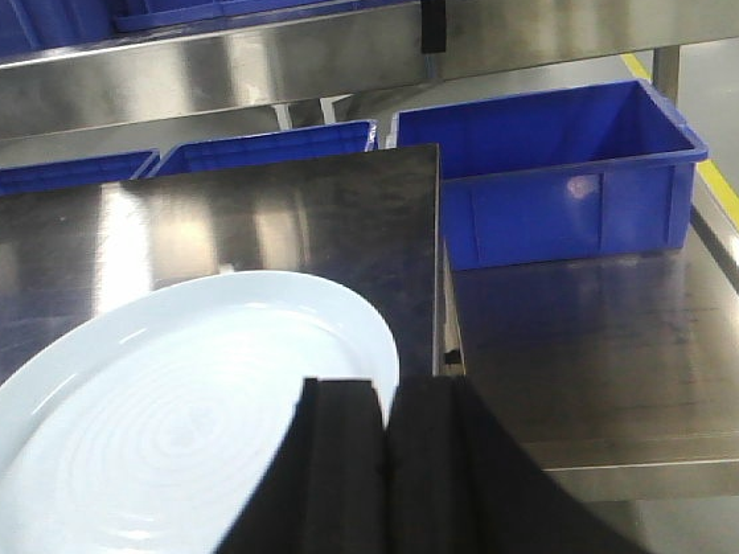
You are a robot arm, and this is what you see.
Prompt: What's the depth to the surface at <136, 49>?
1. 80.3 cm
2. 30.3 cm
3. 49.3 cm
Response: 3

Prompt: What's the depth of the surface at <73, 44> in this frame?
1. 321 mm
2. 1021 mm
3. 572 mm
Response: 3

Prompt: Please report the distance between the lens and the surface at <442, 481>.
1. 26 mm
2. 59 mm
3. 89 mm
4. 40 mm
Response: 3

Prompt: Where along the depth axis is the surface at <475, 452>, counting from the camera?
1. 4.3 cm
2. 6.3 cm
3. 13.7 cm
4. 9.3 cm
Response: 4

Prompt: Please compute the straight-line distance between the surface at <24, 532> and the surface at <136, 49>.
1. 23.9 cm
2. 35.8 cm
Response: 2

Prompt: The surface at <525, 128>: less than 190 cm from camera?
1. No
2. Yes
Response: 2

